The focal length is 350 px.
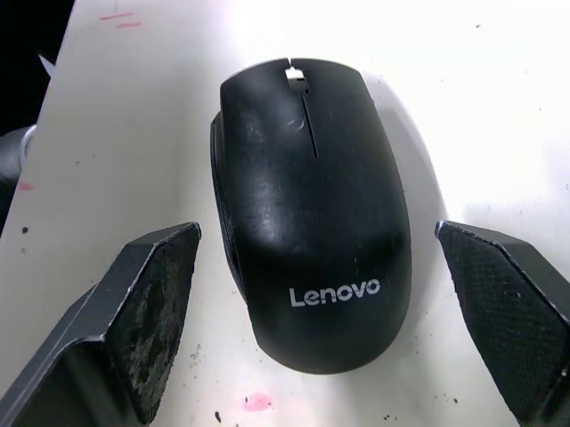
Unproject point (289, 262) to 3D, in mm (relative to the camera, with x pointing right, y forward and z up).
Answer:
(1, 96, -14)

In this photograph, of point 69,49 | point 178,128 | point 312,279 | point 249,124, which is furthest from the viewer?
point 69,49

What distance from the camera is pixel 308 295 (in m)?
0.096

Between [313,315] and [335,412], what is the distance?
0.132 ft

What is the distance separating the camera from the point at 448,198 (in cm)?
13.2

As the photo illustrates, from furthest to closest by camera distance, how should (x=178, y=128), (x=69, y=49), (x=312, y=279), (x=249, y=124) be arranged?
1. (x=69, y=49)
2. (x=178, y=128)
3. (x=249, y=124)
4. (x=312, y=279)

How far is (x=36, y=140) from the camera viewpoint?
0.186 metres

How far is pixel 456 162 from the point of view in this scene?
0.138 metres

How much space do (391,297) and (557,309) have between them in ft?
0.150

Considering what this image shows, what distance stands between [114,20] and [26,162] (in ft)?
0.336

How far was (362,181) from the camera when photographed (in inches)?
4.21

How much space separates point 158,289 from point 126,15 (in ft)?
0.687

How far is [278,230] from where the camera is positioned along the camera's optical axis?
0.099m

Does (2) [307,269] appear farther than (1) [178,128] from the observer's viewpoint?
No

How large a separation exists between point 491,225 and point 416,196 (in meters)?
0.028

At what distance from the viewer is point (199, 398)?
120 mm

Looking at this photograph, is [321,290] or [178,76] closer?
[321,290]

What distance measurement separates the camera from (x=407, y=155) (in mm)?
143

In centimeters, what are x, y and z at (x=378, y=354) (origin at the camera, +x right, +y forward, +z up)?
(2.8, 10.2, -4.2)

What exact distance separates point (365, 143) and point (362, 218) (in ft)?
0.094

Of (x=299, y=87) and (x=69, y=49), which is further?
(x=69, y=49)

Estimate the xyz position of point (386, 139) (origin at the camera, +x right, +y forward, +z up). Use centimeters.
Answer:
(3.6, 12.3, 2.5)

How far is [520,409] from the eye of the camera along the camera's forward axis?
0.220 feet
